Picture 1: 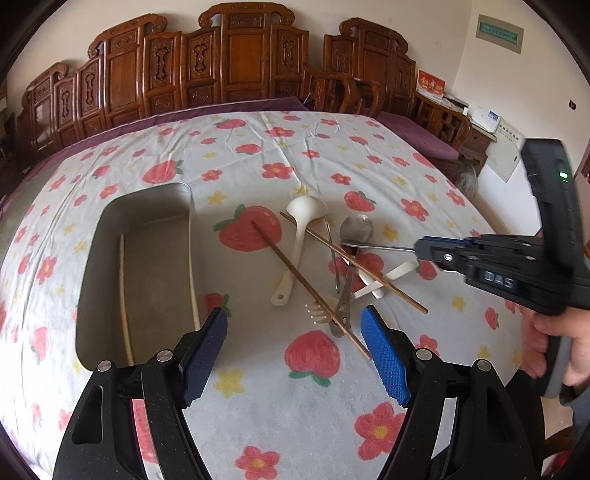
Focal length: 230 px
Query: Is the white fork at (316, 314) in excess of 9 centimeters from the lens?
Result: Yes.
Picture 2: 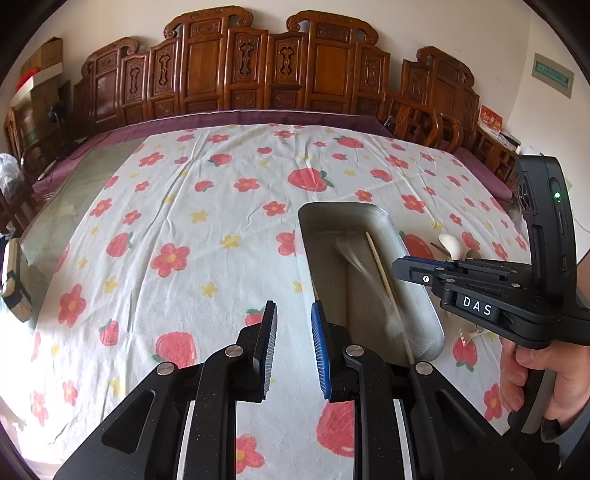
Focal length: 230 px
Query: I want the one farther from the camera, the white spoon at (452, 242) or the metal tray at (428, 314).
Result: The white spoon.
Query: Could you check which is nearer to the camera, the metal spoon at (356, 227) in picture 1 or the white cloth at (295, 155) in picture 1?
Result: The metal spoon.
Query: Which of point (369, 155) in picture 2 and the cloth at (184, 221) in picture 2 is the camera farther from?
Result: Point (369, 155) in picture 2.
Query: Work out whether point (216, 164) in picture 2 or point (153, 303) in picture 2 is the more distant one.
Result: Point (216, 164) in picture 2.
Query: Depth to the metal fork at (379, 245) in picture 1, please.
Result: 28.1 centimeters.
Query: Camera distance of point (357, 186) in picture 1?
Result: 36.4 centimeters.
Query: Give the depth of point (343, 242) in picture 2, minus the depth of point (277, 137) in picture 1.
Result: -14.5 centimeters.
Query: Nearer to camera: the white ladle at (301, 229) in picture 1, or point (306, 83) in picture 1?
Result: The white ladle at (301, 229) in picture 1.
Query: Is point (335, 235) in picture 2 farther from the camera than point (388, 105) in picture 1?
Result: No.
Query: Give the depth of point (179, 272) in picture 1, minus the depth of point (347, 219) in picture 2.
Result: -7.9 centimeters.
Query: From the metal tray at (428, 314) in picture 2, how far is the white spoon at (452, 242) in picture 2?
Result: 17.0 centimeters.
